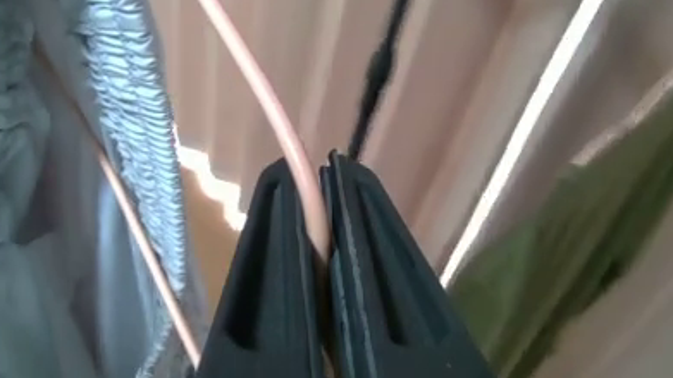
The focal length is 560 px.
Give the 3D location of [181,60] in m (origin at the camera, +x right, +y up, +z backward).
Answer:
(-0.376, 0.311, -1.319)

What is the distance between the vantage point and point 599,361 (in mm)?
969

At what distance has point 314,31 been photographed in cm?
102.1

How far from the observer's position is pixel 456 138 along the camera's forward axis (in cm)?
90.9

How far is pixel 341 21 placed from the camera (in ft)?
3.19

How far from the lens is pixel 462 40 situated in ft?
2.70

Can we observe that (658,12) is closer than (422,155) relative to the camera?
Yes

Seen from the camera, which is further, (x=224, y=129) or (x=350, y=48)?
(x=224, y=129)

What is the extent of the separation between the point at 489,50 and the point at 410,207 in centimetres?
34.2

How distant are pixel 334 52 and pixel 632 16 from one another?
1.563ft

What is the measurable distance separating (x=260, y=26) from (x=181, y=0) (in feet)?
0.84

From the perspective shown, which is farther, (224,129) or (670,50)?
(224,129)

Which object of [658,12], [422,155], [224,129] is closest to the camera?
[658,12]

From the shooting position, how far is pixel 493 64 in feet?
2.67

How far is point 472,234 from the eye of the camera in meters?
1.00

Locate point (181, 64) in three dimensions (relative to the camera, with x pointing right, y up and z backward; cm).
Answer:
(-37.8, 30.4, -132.7)

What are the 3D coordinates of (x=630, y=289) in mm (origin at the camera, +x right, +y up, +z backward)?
(432, -149, -870)

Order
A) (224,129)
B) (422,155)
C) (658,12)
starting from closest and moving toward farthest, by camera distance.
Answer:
(658,12) < (422,155) < (224,129)

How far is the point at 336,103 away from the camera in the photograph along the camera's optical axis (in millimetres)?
1071

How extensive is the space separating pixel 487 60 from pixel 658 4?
21.1 centimetres

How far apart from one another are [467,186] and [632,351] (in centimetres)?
36.1

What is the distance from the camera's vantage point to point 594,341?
0.95 meters

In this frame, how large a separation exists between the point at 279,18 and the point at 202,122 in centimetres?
43.6
